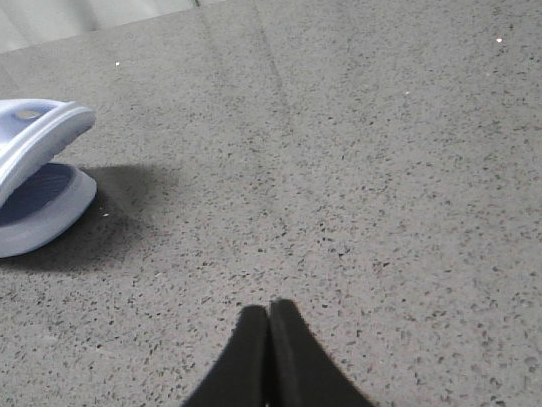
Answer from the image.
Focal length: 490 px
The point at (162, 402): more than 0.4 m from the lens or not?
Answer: no
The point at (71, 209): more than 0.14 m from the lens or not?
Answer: yes
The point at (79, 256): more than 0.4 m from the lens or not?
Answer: no
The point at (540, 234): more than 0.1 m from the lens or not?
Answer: yes
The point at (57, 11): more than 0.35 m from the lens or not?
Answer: yes
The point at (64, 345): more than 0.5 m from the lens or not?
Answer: no
